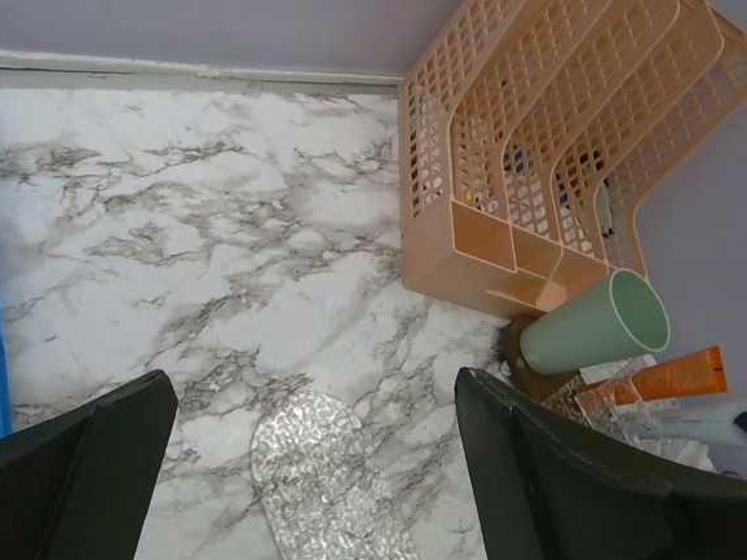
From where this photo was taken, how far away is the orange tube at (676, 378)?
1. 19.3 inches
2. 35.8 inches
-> 1. 19.3 inches
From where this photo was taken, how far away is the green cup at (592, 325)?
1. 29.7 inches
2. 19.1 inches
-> 2. 19.1 inches
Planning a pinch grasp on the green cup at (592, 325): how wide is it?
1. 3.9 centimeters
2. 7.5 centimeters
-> 2. 7.5 centimeters
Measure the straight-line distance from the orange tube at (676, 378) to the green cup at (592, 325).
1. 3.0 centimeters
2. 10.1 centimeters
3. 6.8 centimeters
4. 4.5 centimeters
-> 2. 10.1 centimeters
